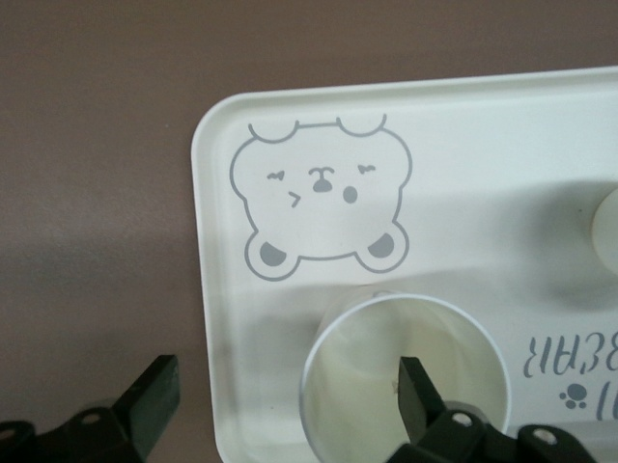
### What is the lateral distance, with direction, from the gripper tips to the tray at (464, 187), in millimeters? A rough figure will do. Format: JSON Use signs: + is right.
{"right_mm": 98}

### What is the lateral distance, with direction, from the gripper tips to the cup at (351, 417), in millimeters? A rough figure will do. Format: JSON Use signs: + is right.
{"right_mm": 30}

### Is the cup at (351, 417) still farther away than 56mm along the line the tool tip is pointing? Format: JSON
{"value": false}

### What is the up/down distance the TCP must travel in the tool frame to align with the tray, in millimeters? A rough figure will do. Format: JSON Count up as positive.
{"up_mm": 85}

